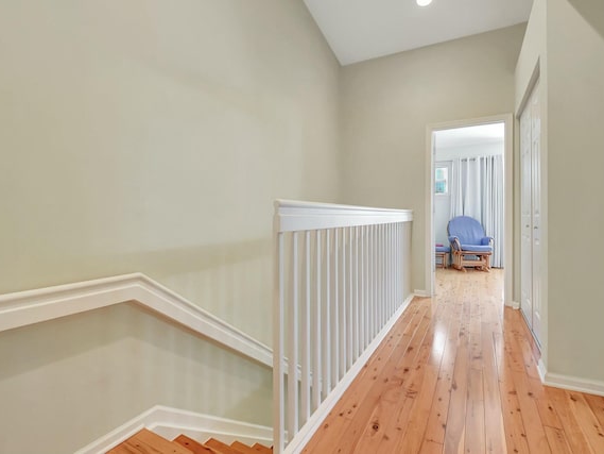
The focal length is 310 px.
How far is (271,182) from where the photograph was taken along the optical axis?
8.69 ft

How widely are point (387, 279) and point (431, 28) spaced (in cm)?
277

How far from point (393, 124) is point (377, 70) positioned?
2.40 ft

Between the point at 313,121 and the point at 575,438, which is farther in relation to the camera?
the point at 313,121

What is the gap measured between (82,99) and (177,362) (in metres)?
1.37

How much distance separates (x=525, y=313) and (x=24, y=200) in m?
3.59

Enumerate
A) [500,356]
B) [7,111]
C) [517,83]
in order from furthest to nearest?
1. [517,83]
2. [500,356]
3. [7,111]

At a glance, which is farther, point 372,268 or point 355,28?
point 355,28

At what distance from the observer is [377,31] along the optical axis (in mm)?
3486

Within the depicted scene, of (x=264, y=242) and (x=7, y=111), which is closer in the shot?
(x=7, y=111)

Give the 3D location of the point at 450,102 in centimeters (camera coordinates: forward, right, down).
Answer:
(352, 169, -141)

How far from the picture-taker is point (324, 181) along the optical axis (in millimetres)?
3686

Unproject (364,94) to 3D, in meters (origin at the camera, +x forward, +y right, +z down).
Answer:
(4.02, 0.81, -1.71)

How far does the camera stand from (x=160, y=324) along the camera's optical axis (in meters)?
1.66

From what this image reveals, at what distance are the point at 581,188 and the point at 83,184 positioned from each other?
2482mm

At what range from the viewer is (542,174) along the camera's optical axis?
1844 mm

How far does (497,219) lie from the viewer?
6281 millimetres

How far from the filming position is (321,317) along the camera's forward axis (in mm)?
1514

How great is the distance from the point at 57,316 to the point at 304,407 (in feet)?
3.40

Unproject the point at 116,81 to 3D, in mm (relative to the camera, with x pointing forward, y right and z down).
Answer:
(1473, -859, -673)

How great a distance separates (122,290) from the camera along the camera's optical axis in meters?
1.41

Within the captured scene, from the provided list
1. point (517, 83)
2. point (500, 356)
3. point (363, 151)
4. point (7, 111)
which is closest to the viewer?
point (7, 111)

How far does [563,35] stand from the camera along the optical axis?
67.6 inches
